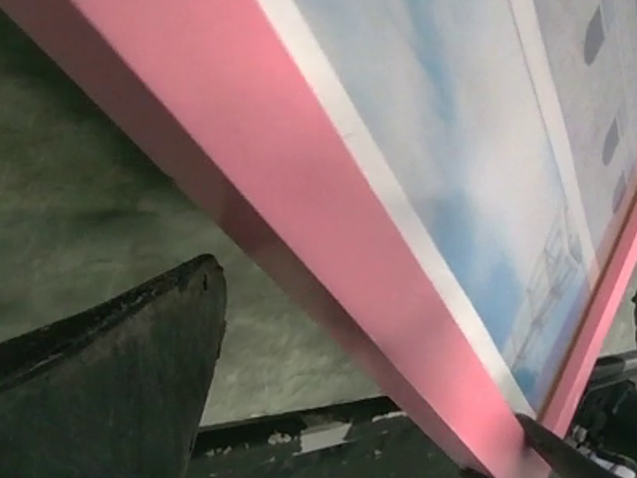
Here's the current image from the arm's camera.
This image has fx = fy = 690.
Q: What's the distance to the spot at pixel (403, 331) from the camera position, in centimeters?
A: 16.9 cm
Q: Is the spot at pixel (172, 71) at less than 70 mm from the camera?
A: no
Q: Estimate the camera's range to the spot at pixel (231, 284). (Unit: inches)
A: 8.5 in
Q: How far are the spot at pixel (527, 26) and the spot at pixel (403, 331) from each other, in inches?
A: 3.6 in
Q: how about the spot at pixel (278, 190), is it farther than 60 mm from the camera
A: yes
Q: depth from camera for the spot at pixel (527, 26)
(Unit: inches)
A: 7.3 in
